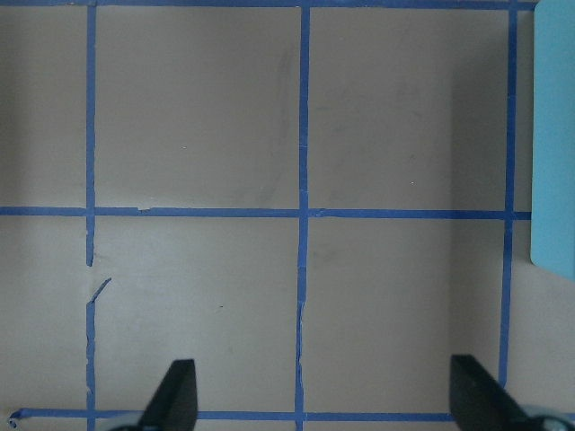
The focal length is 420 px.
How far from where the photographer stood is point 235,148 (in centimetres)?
47.7

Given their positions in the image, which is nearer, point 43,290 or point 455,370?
point 455,370

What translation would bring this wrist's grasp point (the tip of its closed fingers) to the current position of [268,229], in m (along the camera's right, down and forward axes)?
(-0.040, -0.041, 0.322)

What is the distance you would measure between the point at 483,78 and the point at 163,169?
383mm

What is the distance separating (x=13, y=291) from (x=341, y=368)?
1.295ft

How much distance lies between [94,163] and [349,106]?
30.1cm

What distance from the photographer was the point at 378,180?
0.480 m

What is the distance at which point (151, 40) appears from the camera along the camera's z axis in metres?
0.471

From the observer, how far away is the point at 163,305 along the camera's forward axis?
0.485 metres

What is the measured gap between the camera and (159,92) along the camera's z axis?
47.4cm

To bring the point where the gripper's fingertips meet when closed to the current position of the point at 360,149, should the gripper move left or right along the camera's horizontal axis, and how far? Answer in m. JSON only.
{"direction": "right", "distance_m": 0.067}

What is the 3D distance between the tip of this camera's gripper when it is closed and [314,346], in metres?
0.342

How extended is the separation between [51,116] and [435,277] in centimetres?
48.0

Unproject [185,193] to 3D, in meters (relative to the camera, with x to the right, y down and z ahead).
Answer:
(-0.124, -0.022, 0.479)

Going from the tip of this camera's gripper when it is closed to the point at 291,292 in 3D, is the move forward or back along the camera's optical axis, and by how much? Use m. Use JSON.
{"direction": "forward", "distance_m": 0.325}

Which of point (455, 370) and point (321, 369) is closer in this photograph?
point (455, 370)

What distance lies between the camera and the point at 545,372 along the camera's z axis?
490 mm

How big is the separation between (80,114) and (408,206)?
1.285ft

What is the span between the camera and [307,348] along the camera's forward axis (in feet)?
1.599

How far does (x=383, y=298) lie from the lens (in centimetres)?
48.5

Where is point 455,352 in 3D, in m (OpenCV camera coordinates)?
(0.191, 0.165, 0.488)

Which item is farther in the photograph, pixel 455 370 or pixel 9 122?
pixel 9 122

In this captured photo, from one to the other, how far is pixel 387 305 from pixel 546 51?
1.103 ft

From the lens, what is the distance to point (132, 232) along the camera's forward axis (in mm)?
481

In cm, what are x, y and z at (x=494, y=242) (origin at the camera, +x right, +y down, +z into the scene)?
(23.5, 3.5, 48.4)
